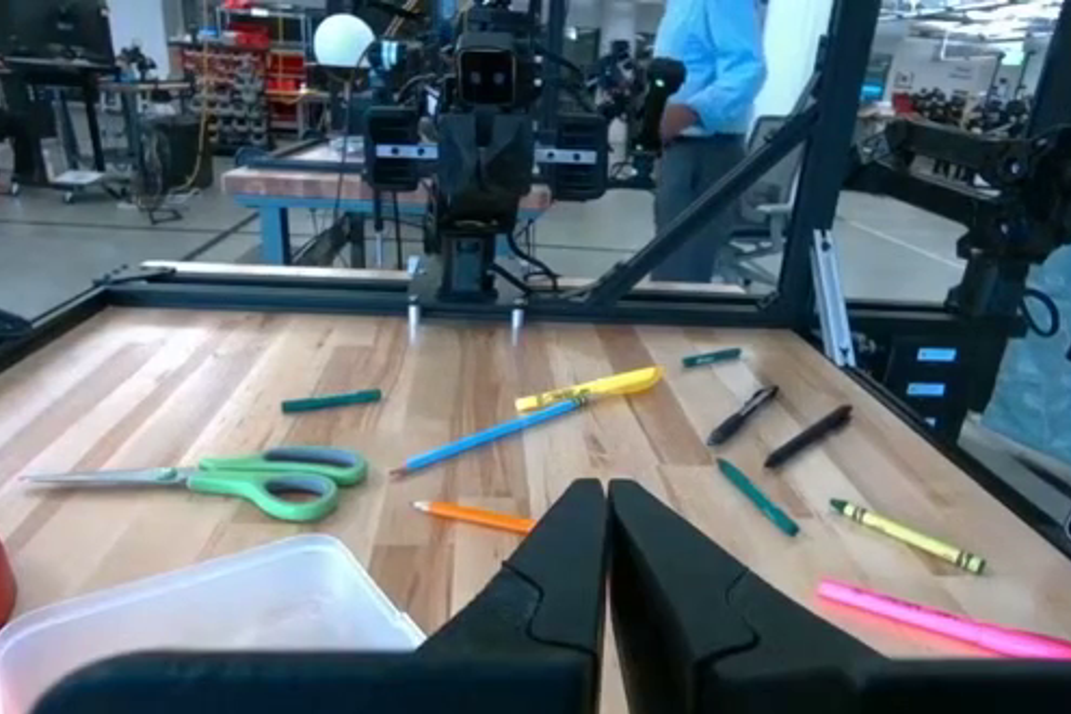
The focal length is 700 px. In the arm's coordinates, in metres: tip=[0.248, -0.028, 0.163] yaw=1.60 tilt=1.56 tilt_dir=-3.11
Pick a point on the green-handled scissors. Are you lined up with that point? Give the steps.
Green-handled scissors: pixel (308, 472)
Spot straight below the gripper: below the picture
Gap right in the picture: about -0.153 m
Gap up in the picture: about 0.292 m
Picture right, in the arm's axes = (cos(yaw), sin(yaw)) = (cos(1.60), sin(1.60)) = (-0.029, 1.000)
Picture up, in the arm's axes = (-sin(yaw), cos(yaw)) = (-1.000, -0.029)
Move = gap right * picture right + gap up * picture up = -0.153 * (-0.029, 1.000) + 0.292 * (-1.000, -0.029) = (-0.288, -0.161) m
New position = tip + move = (0.248, -0.028) + (-0.288, -0.161) = (-0.040, -0.189) m
Distance to move = sqrt((-0.288)^2 + (-0.161)^2) = 0.330 m
Lined up (within 0.02 m)? 0.330 >= 0.02, so no
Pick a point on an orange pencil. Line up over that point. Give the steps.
Orange pencil: pixel (455, 511)
Spot straight below the gripper: below the picture
Gap right in the picture: about -0.059 m
Gap up in the picture: about 0.271 m
Picture right, in the arm's axes = (cos(yaw), sin(yaw)) = (cos(1.60), sin(1.60)) = (-0.029, 1.000)
Picture up, in the arm's axes = (-sin(yaw), cos(yaw)) = (-1.000, -0.029)
Move = gap right * picture right + gap up * picture up = -0.059 * (-0.029, 1.000) + 0.271 * (-1.000, -0.029) = (-0.269, -0.067) m
New position = tip + move = (0.248, -0.028) + (-0.269, -0.067) = (-0.021, -0.095) m
Distance to move = sqrt((-0.269)^2 + (-0.067)^2) = 0.277 m
Lined up before the move (within 0.02 m)? 0.277 >= 0.02, so no
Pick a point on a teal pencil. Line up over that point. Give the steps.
Teal pencil: pixel (734, 474)
Spot straight below the gripper: below the picture
Gap right in the picture: about 0.122 m
Gap up in the picture: about 0.329 m
Picture right, in the arm's axes = (cos(yaw), sin(yaw)) = (cos(1.60), sin(1.60)) = (-0.029, 1.000)
Picture up, in the arm's axes = (-sin(yaw), cos(yaw)) = (-1.000, -0.029)
Move = gap right * picture right + gap up * picture up = 0.122 * (-0.029, 1.000) + 0.329 * (-1.000, -0.029) = (-0.333, 0.112) m
New position = tip + move = (0.248, -0.028) + (-0.333, 0.112) = (-0.085, 0.084) m
Distance to move = sqrt((-0.333)^2 + 0.112^2) = 0.351 m
Lined up before the move (within 0.02 m)? 0.351 >= 0.02, so no
